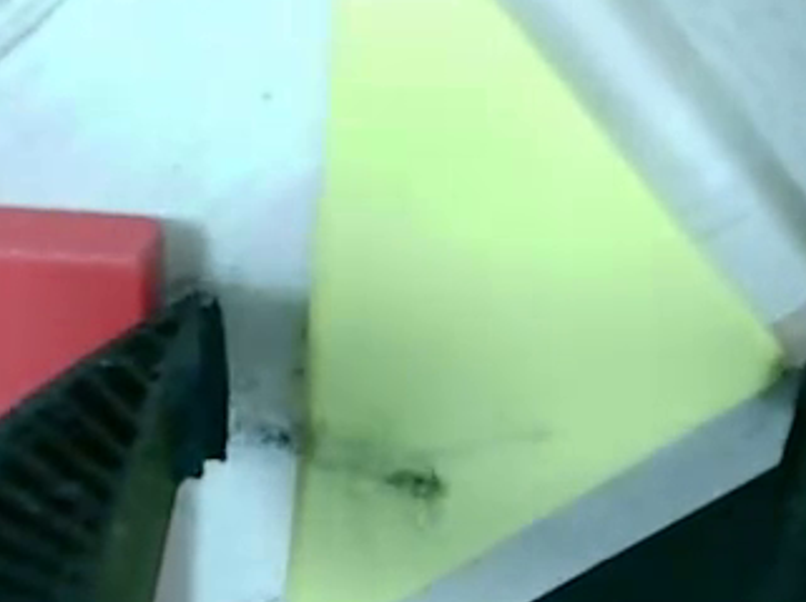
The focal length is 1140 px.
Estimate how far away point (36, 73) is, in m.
0.12
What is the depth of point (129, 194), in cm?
12.8
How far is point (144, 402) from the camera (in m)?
0.11
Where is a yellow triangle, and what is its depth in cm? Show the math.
Position in the image: (480, 227)
Opposite edges: (315, 250), (726, 282)
Apparent size = √((726 − 315)² + (282 − 250)²) = 412 px
Actual size ≈ 4.7 cm
Depth = focal length × actual size ÷ apparent size = 1140 × 4.7 ÷ 412 = 13.0 cm
